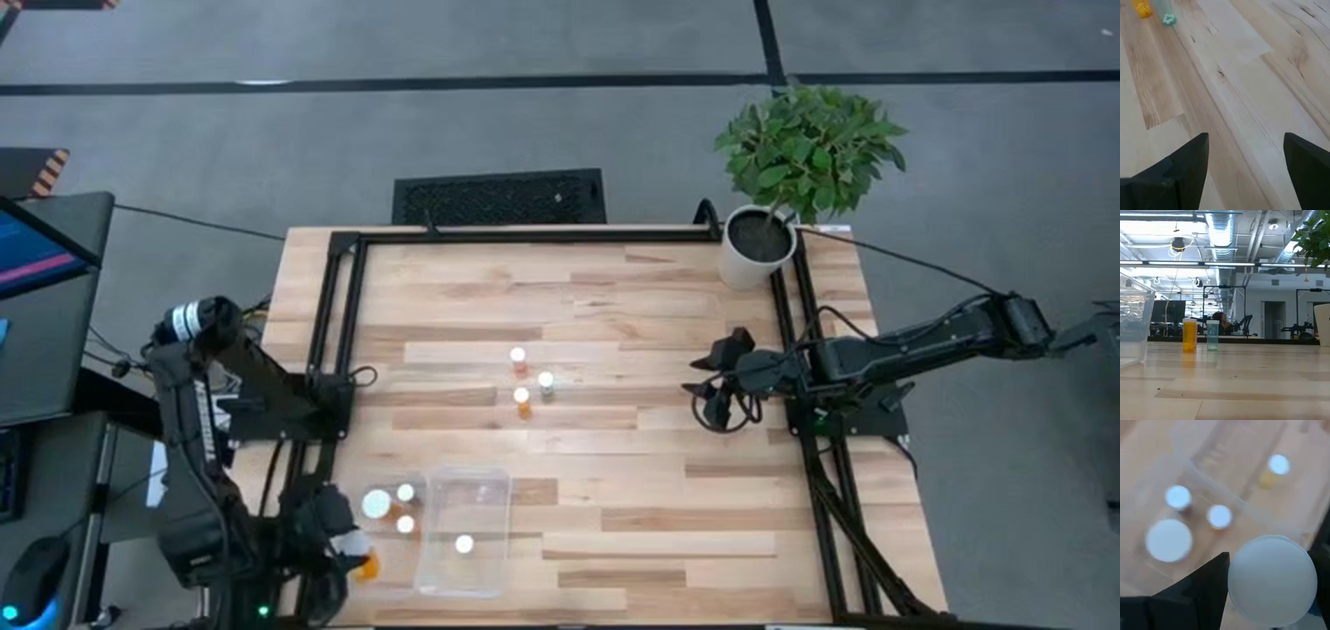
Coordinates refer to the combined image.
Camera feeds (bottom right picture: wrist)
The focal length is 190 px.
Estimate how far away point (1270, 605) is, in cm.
8.8
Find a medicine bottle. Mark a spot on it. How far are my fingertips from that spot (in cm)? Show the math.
Where the fingertips would meet: at (1267, 560), depth ≈ 11.0 cm
Medicine bottle: at (1273, 580), depth ≈ 8.9 cm
Ahead = object depth − fingertip depth = 8.9 − 11.0 = -2.1 cm
Right of the fingertips ≈ 0.1 cm
Down from the fingertips ≈ 0.6 cm
Distance = √(ahead² + right² + down²) = √((-2.1)² + 0.1² + 0.6²) = 2.2 cm
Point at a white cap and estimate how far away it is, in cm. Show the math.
Pixel: (1236, 586)
Edges: (1228, 581), (1317, 581)
Size in pixels = 1317 − 1228 = 89 px
Actual size ≈ 4.3 cm
Depth = focal length × actual size ÷ size in pixels = 190 × 4.3 ÷ 89 = 9.2 cm
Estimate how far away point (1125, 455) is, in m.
0.262
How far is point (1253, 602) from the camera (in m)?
0.089
